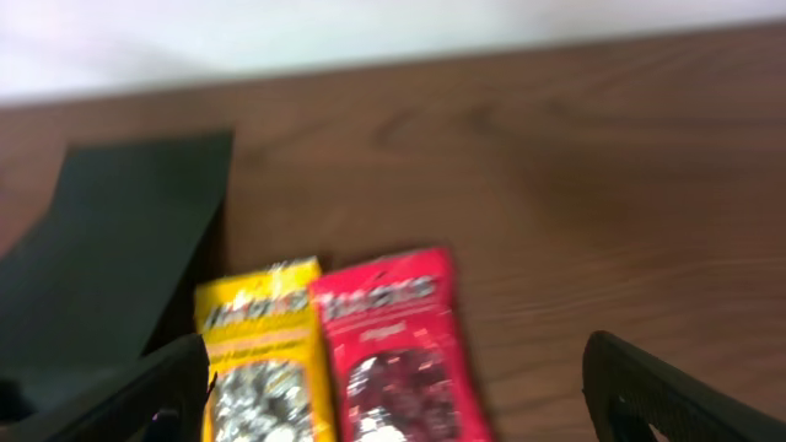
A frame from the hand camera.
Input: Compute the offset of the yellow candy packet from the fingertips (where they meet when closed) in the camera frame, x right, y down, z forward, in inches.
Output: (-4.2, 1.9, 9.1)
